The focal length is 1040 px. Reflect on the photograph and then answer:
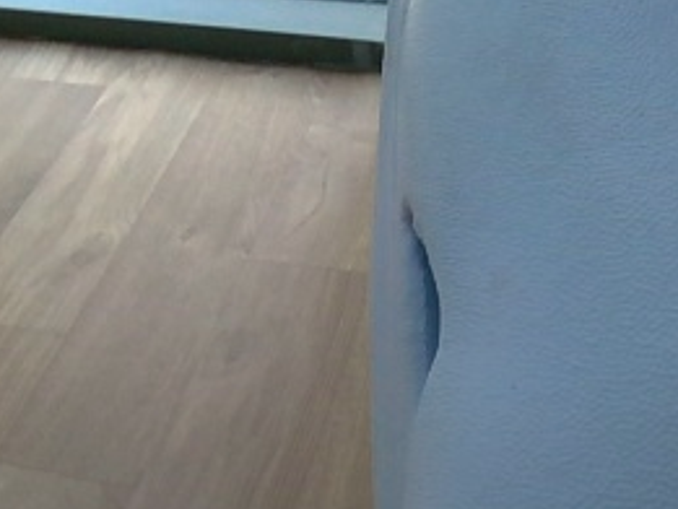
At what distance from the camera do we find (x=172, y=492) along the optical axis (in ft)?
2.224

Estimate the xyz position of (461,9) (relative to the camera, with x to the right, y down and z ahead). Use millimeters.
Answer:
(12, -25, 111)

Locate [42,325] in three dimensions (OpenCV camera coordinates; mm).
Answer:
(-233, 57, 812)

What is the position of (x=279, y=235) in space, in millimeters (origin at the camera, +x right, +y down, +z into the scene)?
(-51, -15, 888)

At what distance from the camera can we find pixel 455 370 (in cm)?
8.4

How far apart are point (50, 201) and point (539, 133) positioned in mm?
888

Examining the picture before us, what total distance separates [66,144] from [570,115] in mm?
958

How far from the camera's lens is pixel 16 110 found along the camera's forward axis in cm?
106.3

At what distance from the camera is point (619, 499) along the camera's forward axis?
0.236 ft

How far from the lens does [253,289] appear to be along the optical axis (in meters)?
0.833

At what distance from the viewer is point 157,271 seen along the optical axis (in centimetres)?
85.9

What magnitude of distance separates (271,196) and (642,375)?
86.0cm

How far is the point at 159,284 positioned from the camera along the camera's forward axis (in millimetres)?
844

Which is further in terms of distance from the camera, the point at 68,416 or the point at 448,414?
the point at 68,416

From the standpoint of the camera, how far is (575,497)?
73mm

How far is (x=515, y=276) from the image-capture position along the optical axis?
0.087 metres

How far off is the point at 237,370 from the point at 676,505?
70.5 centimetres

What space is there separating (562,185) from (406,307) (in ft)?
0.058
